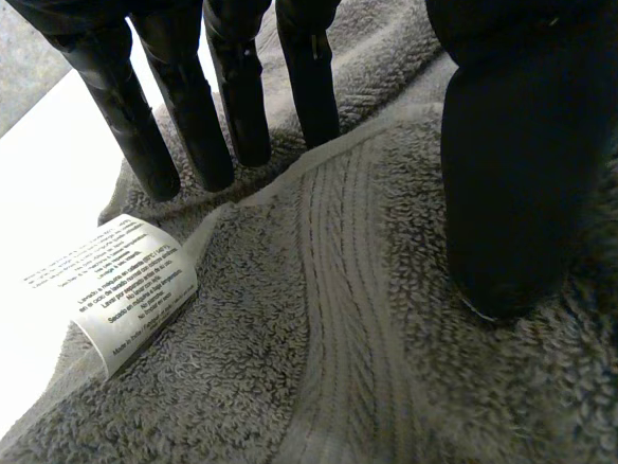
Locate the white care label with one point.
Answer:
(115, 286)

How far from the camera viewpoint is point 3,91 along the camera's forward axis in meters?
0.557

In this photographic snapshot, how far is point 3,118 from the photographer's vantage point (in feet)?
1.837

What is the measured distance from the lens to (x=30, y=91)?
1.909ft

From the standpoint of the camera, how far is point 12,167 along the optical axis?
46.1 cm

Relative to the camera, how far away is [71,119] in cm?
47.8

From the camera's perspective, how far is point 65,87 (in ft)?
1.883

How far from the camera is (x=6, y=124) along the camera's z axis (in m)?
0.564
